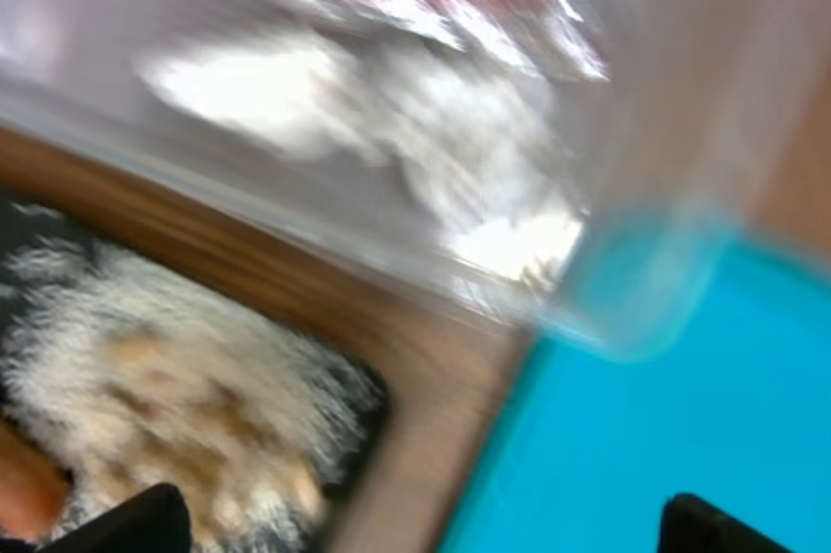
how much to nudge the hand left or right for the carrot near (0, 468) Left by 0.179m
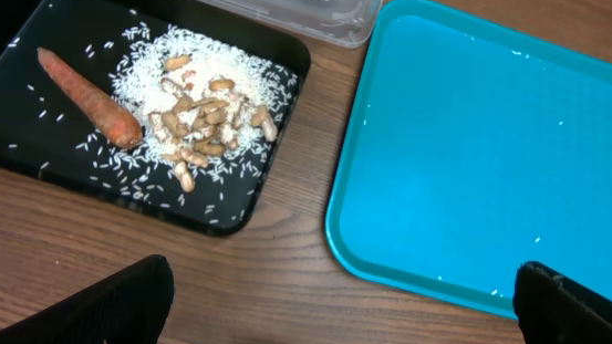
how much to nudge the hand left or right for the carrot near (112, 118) Left by 0.184m
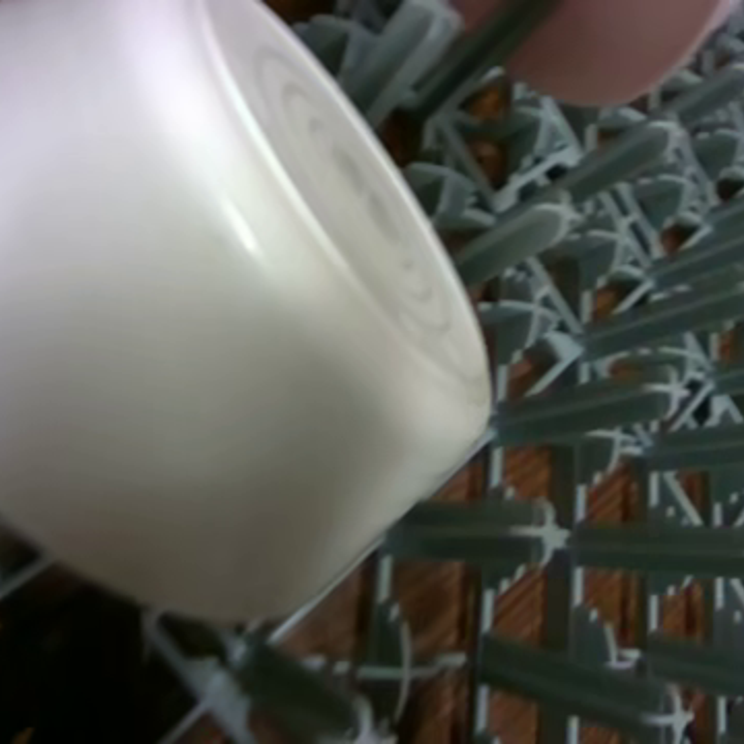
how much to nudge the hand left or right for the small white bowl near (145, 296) Left by 0.037m
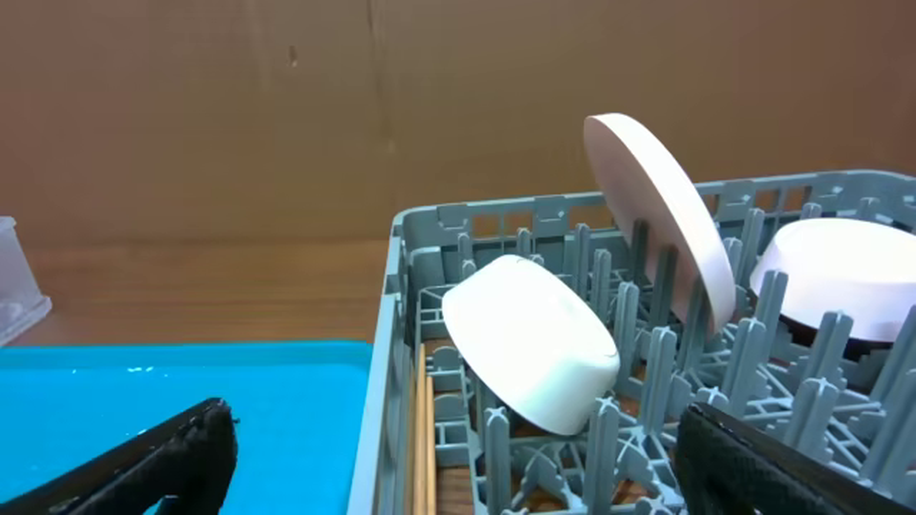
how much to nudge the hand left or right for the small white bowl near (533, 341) Right by 0.040m
